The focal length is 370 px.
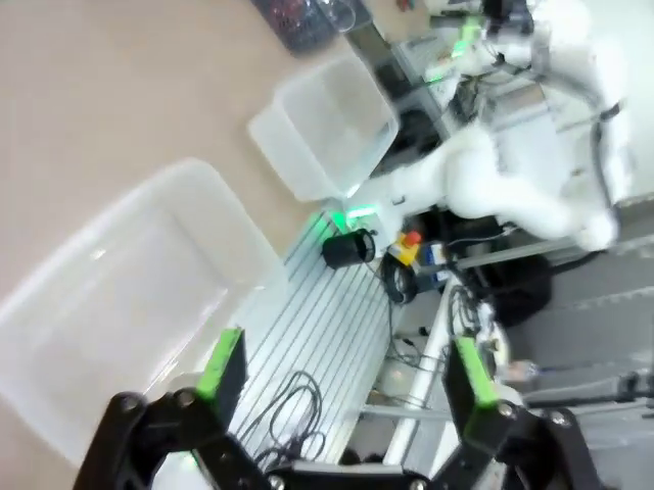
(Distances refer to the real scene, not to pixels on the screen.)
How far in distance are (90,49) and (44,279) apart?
1.083ft

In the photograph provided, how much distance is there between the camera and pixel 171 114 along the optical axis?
49.2 centimetres

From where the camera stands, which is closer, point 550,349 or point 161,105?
point 161,105

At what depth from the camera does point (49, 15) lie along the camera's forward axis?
0.346 m

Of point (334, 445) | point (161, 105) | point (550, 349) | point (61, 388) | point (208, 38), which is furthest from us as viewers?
point (550, 349)

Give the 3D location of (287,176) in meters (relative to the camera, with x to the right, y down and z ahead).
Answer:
(-0.068, -0.128, 0.626)

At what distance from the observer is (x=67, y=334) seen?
13.35 inches

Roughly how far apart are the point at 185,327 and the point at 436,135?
1795 millimetres

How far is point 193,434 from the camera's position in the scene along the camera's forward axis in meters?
0.087

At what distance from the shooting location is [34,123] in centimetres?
33.6

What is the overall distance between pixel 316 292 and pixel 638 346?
269.1cm

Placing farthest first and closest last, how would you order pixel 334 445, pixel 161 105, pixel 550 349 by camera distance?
pixel 550 349 > pixel 334 445 > pixel 161 105

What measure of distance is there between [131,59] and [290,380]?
2.182ft

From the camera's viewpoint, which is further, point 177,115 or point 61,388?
point 177,115

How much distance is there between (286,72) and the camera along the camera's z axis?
2.298 ft

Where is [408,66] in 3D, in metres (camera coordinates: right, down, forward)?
(0.387, -0.879, 1.599)

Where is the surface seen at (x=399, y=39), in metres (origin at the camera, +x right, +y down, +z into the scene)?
(0.344, -1.016, 1.562)

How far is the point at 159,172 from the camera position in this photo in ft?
1.531

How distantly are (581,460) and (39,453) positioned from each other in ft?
1.536

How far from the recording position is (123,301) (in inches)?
15.68

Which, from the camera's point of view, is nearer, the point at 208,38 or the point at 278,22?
the point at 208,38

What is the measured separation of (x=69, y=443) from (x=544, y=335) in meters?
3.155

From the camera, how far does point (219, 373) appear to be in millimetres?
109
